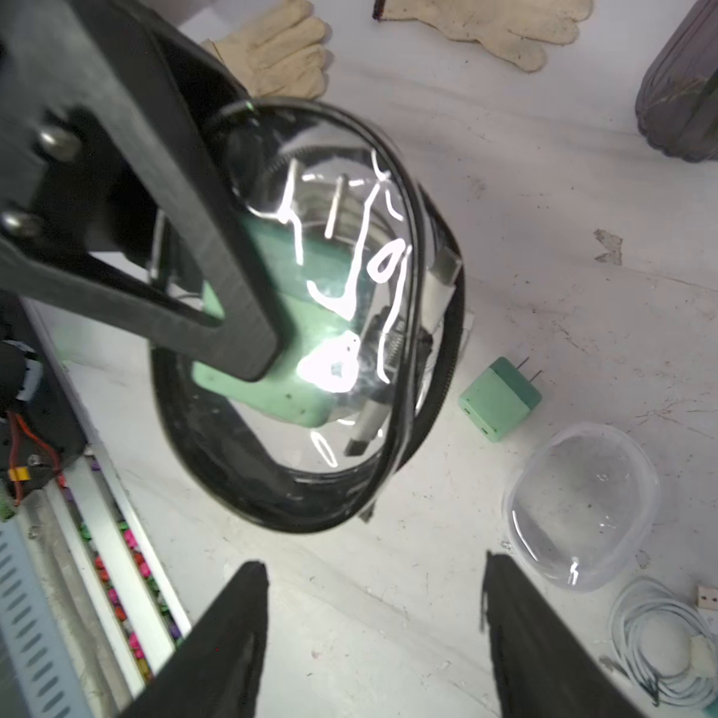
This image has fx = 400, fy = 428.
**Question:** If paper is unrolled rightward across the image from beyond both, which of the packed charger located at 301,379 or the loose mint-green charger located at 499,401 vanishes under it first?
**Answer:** the packed charger

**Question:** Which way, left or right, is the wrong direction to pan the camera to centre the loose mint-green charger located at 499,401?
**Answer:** left

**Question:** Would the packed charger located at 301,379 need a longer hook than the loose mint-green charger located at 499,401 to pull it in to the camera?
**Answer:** no

